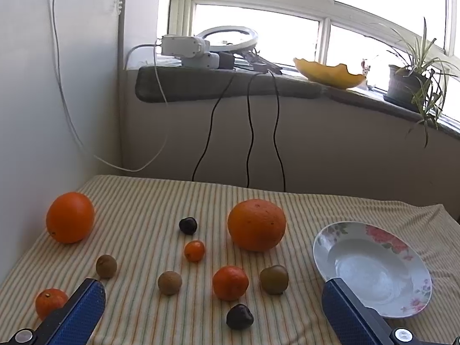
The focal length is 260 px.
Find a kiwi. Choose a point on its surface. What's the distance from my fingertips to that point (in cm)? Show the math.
Where the fingertips would meet: pixel (213, 273), depth: about 13.1 cm
Kiwi: pixel (273, 278), depth: about 26.8 cm
Forward = object depth - fingertip depth = 26.8 - 13.1 = 13.7 cm
Right of the fingertips: about 6.5 cm
Down from the fingertips: about 4.4 cm
Distance = sqrt(forward^2 + right^2 + down^2) = sqrt(13.7^2 + 6.5^2 + 4.4^2) = 15.8 cm
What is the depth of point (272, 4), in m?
0.940
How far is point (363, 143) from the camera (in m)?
0.560
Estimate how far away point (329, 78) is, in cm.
50.4
